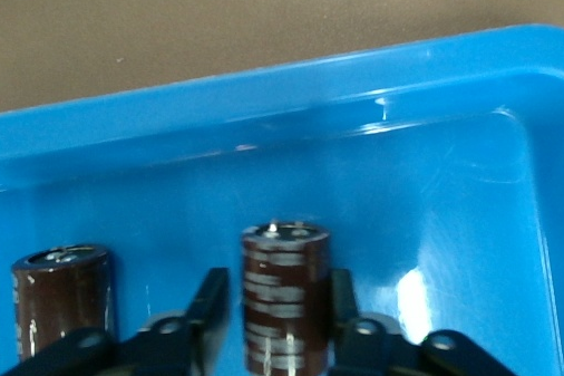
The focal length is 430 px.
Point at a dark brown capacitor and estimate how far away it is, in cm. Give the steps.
Position in the image: (285, 256)
Edges: (244, 303), (329, 303)
Span in pixels = 329 - 244 = 85 px
True span ≈ 2.7 cm
Distance from the camera = focal length · true span / span in pixels = 430 · 2.7 / 85 = 13.7 cm
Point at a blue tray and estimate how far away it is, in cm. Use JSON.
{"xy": [476, 170], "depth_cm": 15.8}
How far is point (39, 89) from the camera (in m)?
0.164
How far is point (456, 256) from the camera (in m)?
0.159
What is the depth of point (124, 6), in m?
0.162
